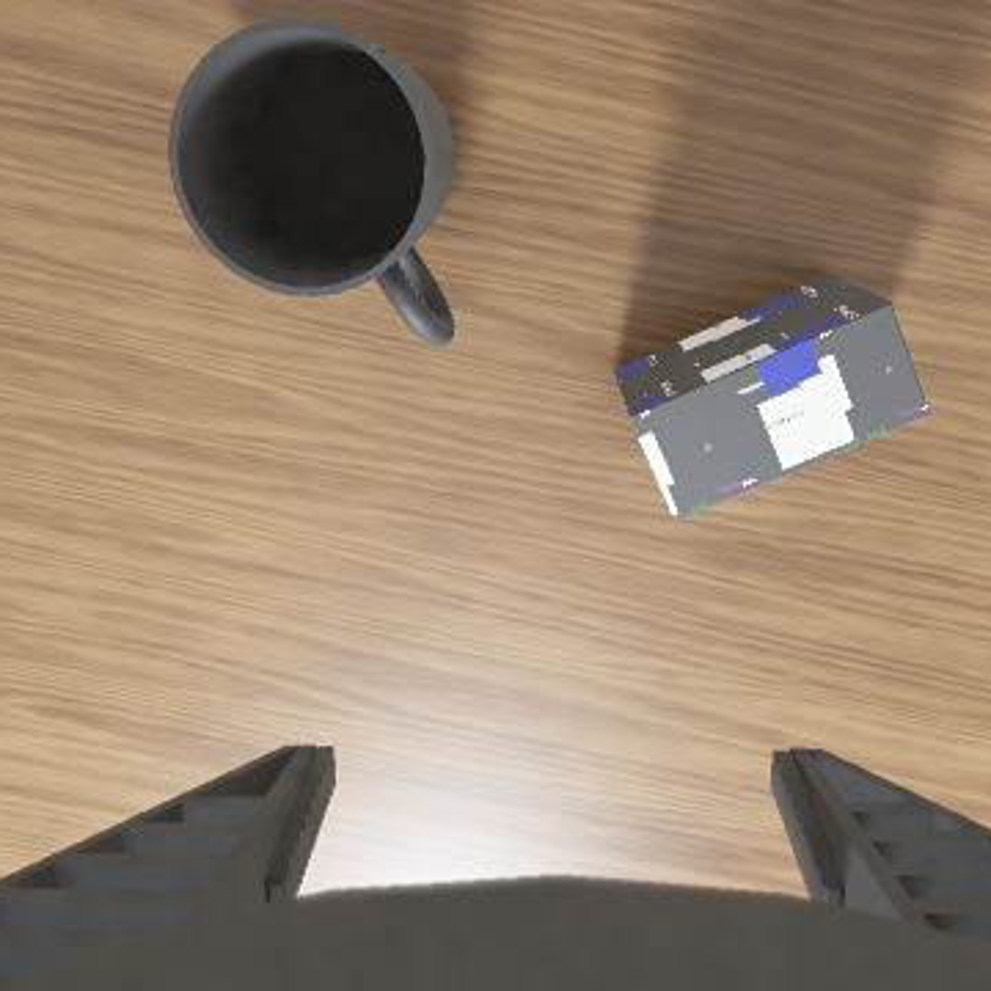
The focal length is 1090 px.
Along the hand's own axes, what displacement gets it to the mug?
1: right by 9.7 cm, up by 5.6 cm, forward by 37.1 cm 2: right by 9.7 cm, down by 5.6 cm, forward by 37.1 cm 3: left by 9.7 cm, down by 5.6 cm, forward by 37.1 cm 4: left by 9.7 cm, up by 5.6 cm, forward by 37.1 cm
4
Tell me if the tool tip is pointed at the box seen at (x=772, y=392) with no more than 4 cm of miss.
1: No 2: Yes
1
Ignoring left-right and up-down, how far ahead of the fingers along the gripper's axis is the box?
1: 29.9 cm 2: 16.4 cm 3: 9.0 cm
1
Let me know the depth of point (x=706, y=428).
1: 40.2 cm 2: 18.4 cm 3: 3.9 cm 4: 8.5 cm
1
